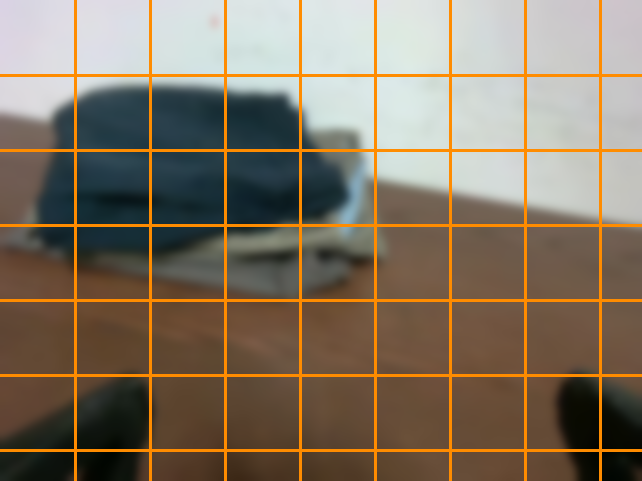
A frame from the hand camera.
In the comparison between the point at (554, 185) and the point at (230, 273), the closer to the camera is the point at (230, 273).
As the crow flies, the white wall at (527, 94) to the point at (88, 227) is 0.505 m.
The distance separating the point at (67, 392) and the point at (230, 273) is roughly 0.140 m.
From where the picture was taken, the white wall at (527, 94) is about 0.527 m away.
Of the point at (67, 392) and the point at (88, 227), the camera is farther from the point at (88, 227).
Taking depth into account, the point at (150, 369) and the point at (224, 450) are 0.080 m apart.
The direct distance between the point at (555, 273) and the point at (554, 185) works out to 0.178 m.
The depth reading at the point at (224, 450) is 0.254 m.
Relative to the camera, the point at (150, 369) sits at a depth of 0.297 m.
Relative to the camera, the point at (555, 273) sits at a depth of 0.466 m.
